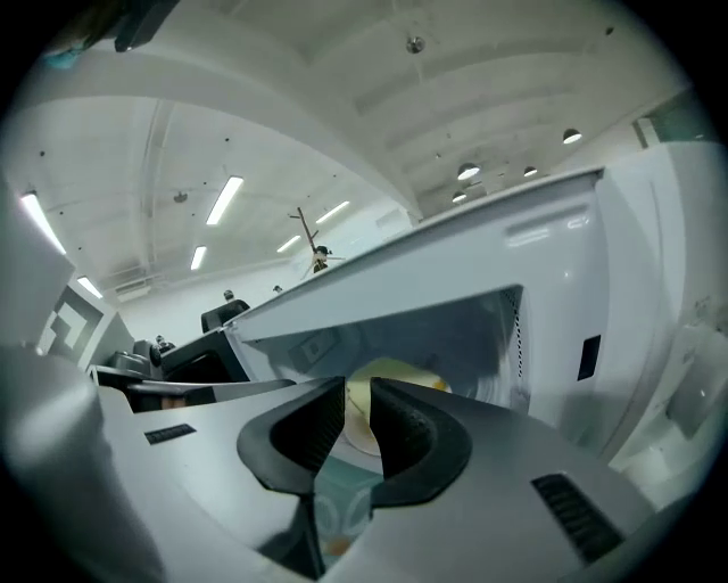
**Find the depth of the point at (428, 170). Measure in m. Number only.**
3.71

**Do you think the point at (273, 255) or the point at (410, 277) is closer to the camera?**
point at (410, 277)

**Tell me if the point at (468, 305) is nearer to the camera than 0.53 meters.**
yes

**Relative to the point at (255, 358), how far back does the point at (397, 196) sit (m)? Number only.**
3.00

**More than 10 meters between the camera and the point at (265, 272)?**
no

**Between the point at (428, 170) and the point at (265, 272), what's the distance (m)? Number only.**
5.52

